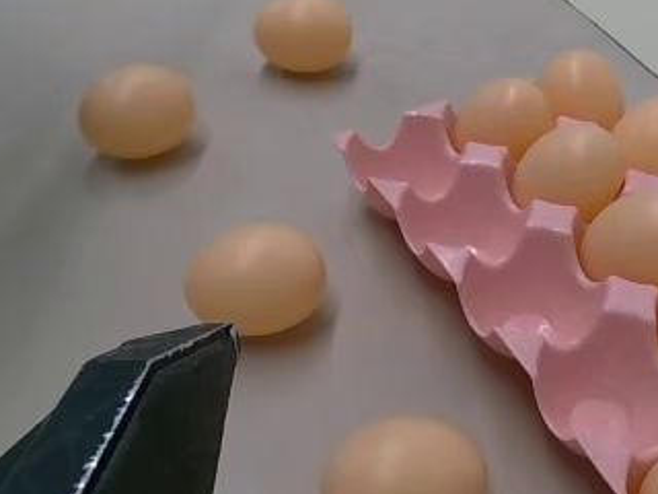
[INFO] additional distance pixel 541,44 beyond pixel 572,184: 16 cm
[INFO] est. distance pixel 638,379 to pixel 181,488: 19 cm
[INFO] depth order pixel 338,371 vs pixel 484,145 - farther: pixel 484,145
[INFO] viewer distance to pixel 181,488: 8 cm
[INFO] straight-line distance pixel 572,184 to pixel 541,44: 18 cm
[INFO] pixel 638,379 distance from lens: 24 cm
